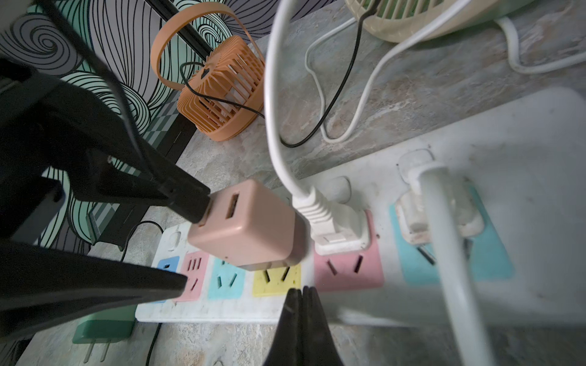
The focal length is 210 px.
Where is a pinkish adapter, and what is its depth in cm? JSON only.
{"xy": [251, 231], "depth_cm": 9.4}
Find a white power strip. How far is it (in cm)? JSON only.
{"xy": [517, 148], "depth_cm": 8.5}
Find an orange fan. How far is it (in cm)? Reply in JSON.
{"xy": [229, 79], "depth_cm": 26.4}
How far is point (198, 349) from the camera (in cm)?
17.0
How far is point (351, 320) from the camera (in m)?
0.093
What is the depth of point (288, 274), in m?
0.116
